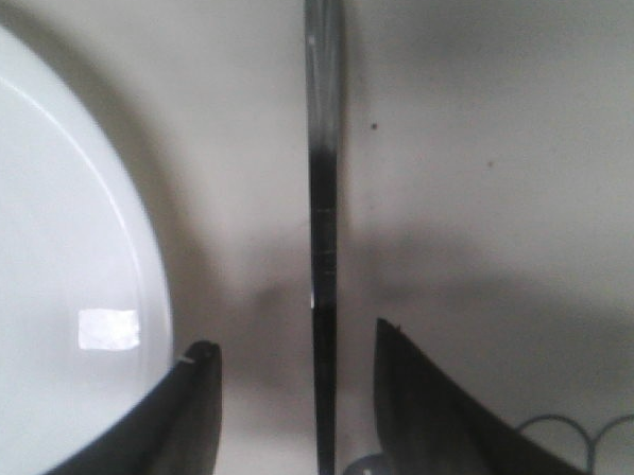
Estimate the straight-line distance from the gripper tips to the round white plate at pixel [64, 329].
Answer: 7.3 cm
